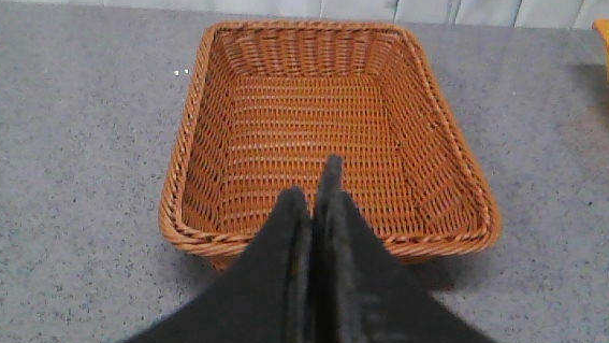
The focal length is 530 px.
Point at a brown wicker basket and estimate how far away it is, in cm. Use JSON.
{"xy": [287, 94], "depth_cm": 59.6}
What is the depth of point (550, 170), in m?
0.537
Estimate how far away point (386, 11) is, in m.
0.799
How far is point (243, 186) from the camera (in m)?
0.466
